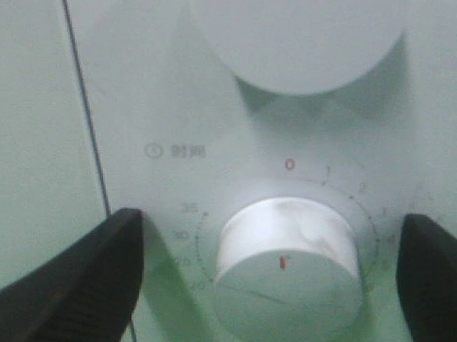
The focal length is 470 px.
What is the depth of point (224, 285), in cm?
11.0
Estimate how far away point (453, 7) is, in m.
0.094
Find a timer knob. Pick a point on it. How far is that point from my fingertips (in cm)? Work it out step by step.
Where the fingertips would meet: at (276, 244), depth ≈ 12.0 cm
Timer knob: at (290, 267), depth ≈ 10.8 cm
Ahead = object depth - fingertip depth = 10.8 - 12.0 = -1.2 cm
Right of the fingertips ≈ 0.3 cm
Down from the fingertips ≈ 0.2 cm
Distance = sqrt(ahead^2 + right^2 + down^2) = sqrt((-1.2)^2 + 0.3^2 + 0.2^2) = 1.3 cm
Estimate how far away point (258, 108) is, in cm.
10.5
